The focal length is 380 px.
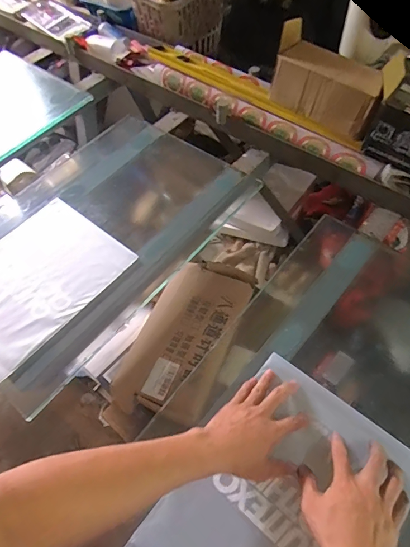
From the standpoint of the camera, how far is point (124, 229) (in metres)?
0.768

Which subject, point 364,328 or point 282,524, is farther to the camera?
point 364,328

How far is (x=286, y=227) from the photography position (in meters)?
1.097

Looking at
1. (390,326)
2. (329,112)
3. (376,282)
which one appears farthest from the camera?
(390,326)

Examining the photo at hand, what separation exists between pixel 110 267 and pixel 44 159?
1.081 metres

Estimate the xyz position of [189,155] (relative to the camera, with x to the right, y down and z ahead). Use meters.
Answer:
(-0.035, -0.257, 0.827)

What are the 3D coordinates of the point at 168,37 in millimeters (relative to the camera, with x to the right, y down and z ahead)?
(-103, -661, 1068)

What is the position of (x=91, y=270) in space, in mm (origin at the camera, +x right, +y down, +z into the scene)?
(-210, -5, 702)

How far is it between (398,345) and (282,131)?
2.570 feet

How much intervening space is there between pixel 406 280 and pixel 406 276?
13 mm

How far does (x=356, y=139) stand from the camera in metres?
0.751

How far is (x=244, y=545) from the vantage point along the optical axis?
1.617ft

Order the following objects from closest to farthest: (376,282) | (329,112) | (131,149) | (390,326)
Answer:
(329,112)
(131,149)
(376,282)
(390,326)

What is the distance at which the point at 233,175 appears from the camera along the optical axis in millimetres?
809

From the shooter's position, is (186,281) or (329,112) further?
(186,281)

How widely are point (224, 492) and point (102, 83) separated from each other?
3.361 ft

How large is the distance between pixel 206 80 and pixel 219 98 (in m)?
0.091

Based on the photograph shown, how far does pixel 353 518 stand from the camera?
422 mm

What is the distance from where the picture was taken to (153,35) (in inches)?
42.72

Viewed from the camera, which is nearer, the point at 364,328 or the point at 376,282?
the point at 376,282

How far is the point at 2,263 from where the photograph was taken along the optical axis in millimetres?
728

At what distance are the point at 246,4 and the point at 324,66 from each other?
0.371m

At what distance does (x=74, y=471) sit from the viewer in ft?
1.206
